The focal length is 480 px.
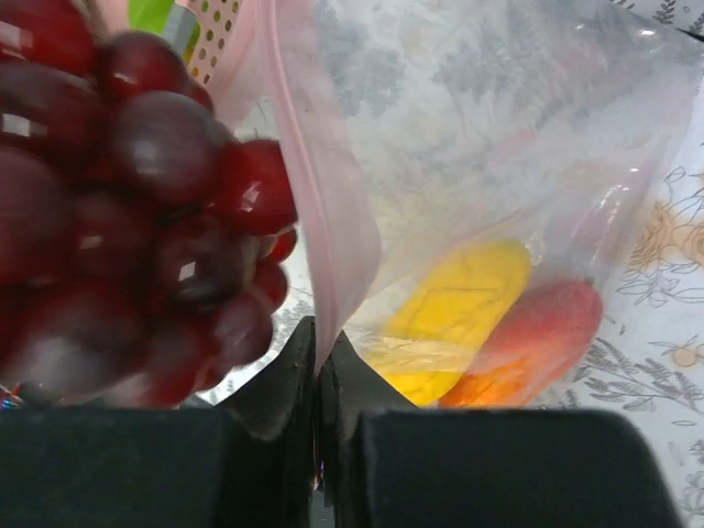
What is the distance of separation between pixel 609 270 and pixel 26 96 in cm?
31.0

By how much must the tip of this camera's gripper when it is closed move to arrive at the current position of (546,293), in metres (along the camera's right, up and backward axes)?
(0.131, 0.002, -0.155)

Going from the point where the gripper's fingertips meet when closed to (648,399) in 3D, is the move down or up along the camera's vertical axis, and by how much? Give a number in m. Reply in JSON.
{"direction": "down", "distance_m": 0.061}

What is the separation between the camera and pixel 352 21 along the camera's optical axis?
1.174ft

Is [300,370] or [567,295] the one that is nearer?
[300,370]

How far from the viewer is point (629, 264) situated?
0.297 meters

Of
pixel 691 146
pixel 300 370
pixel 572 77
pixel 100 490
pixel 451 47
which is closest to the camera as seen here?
pixel 100 490

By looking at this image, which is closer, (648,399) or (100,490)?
(100,490)

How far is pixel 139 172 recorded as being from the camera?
90 millimetres

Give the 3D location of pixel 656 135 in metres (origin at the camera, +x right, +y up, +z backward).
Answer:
(0.180, 0.076, -0.293)

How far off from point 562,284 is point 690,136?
109mm

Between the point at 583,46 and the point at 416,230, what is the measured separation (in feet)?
0.504

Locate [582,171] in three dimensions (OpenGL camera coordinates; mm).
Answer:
(143, 58, -305)

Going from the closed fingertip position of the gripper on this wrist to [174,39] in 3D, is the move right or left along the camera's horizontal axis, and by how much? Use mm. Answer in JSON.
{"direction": "left", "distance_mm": 109}

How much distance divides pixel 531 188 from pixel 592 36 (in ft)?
0.324

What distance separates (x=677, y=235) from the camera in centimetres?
28.9

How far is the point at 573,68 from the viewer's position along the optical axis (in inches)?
12.11

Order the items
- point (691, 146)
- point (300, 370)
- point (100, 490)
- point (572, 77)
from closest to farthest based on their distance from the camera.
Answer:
point (100, 490) → point (300, 370) → point (691, 146) → point (572, 77)

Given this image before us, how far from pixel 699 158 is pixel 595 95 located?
6.9 cm

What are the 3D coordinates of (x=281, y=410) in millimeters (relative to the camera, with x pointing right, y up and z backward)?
(-12, -24, -76)

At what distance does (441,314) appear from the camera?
257 millimetres

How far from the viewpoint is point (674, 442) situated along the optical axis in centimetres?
28.8

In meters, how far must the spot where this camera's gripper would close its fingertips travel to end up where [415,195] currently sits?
0.211

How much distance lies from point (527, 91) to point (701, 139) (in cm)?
10.1

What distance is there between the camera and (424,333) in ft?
0.841

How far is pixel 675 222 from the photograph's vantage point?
289 mm

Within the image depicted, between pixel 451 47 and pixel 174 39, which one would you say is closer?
pixel 174 39
